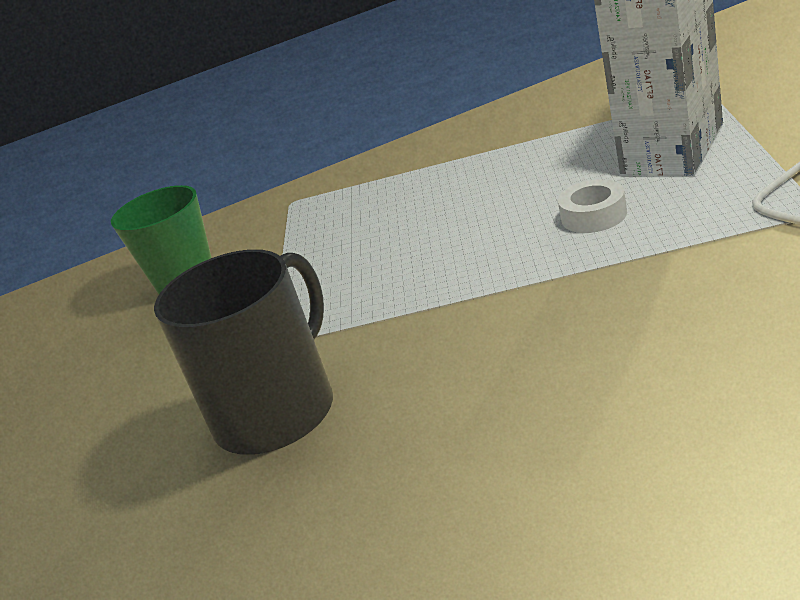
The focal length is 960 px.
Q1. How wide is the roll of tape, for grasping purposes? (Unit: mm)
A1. 50 millimeters

